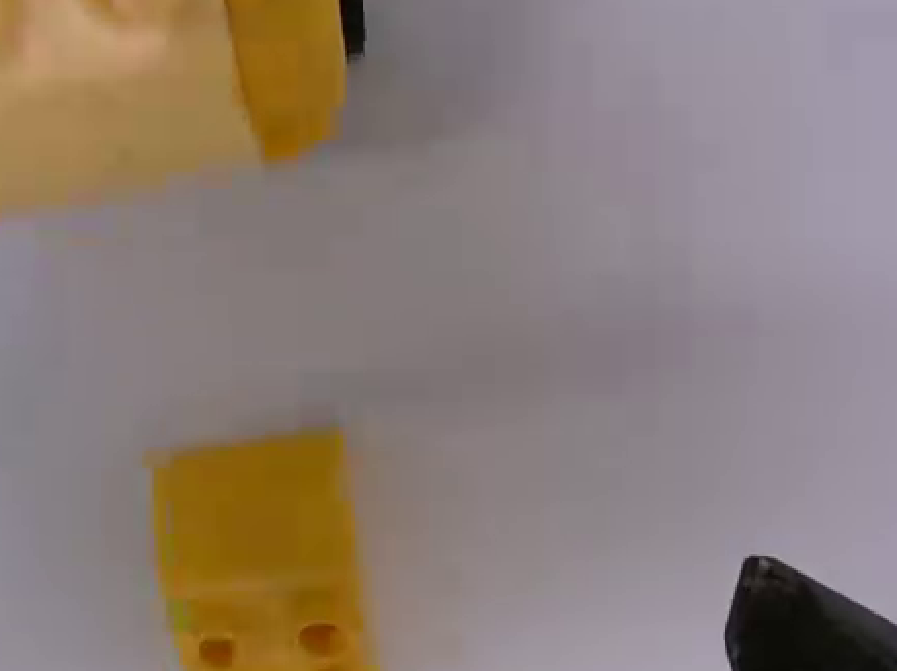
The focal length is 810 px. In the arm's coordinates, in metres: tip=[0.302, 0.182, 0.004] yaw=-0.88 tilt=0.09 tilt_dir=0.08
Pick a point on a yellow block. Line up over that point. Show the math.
Yellow block: pixel (269, 591)
Where the gripper would land: (324, 426)
Gap right in the picture ~ -0.009 m
Gap up in the picture ~ -0.016 m
Picture right, in the arm's axes = (cos(yaw), sin(yaw)) = (cos(-0.88), sin(-0.88)) = (0.637, -0.771)
Picture up, in the arm's axes = (-sin(yaw), cos(yaw)) = (0.771, 0.637)
Move = gap right * picture right + gap up * picture up = -0.009 * (0.637, -0.771) + (-0.016) * (0.771, 0.637) = (-0.018, -0.003) m
Target = tip + move = (0.302, 0.182) + (-0.018, -0.003) = (0.284, 0.179) m
Length of the move = sqrt((-0.018)**2 + (-0.003)**2) = 0.018 m
Lined up already (within 0.02 m)? 0.018 < 0.02, so yes
